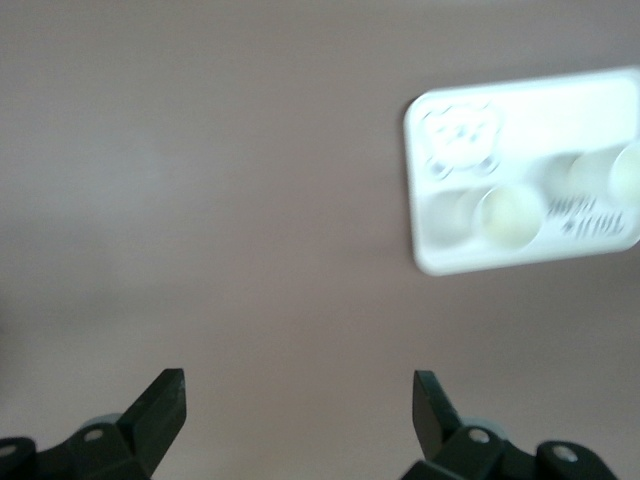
Which of the tray at [560, 110] and the surface at [168, 374] is the camera farther from? Tell me briefly.
Answer: The tray at [560, 110] is further.
What distance separates the surface at [207, 441] from the camera? Round it. Tell me briefly.
Answer: Roughly 53 cm.
I'd like the distance from the camera to the surface at [173, 303]. Round it. Tell me briefly.
Answer: The surface at [173, 303] sits about 49 cm away.
